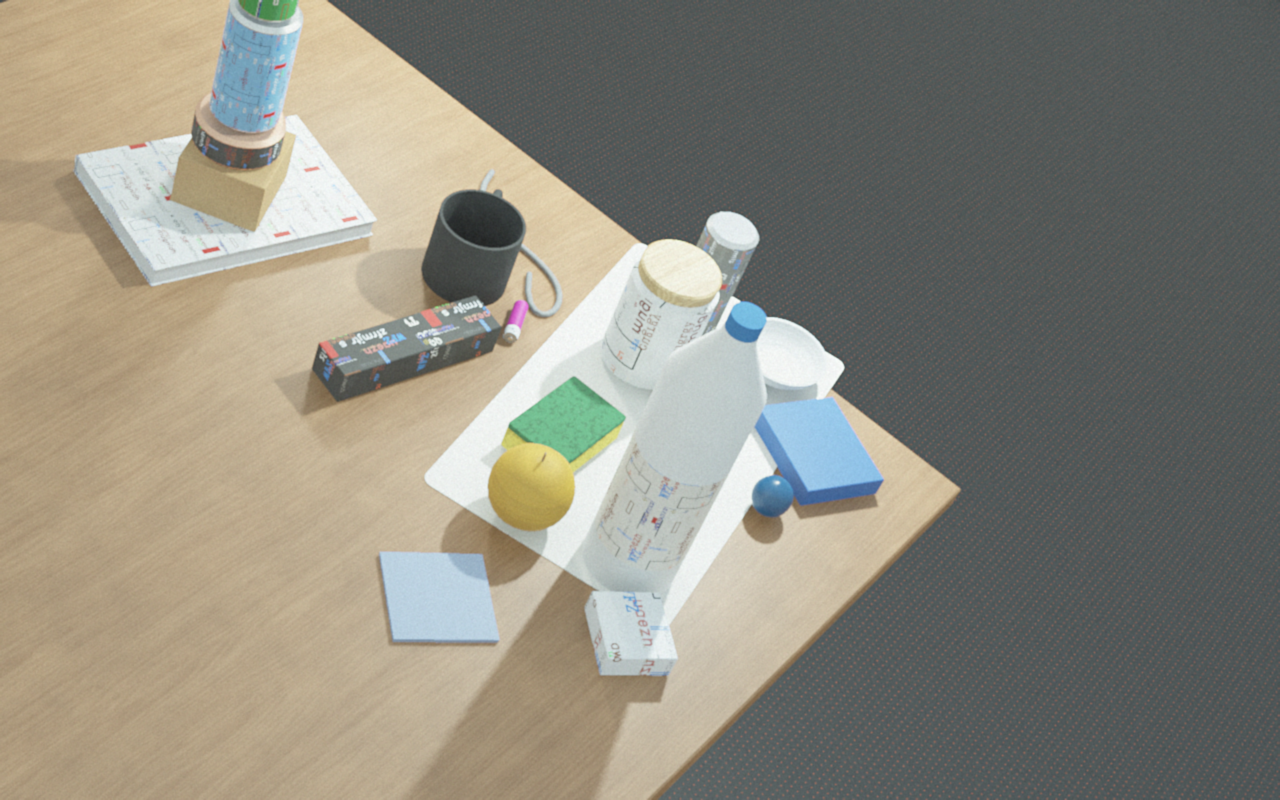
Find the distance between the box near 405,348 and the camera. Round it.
It's 1.8 meters away.

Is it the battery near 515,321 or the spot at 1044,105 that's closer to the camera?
The battery near 515,321 is the nearer one.

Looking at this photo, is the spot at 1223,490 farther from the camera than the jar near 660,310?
Yes

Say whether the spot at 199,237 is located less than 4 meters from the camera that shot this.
Yes

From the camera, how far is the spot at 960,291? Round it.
Estimated at 3.5 meters.

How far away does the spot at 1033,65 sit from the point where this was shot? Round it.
It's 4.1 meters away.

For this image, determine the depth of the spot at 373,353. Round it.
1.8 meters.

